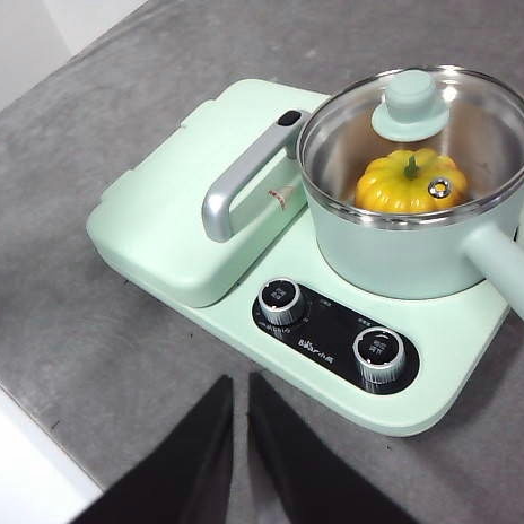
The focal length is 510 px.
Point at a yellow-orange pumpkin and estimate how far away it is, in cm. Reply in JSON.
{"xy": [409, 184], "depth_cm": 38.0}
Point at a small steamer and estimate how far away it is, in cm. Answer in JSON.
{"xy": [410, 250], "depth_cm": 33.4}
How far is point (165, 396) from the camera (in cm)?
44.5
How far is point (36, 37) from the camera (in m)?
1.413
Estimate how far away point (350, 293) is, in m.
0.394
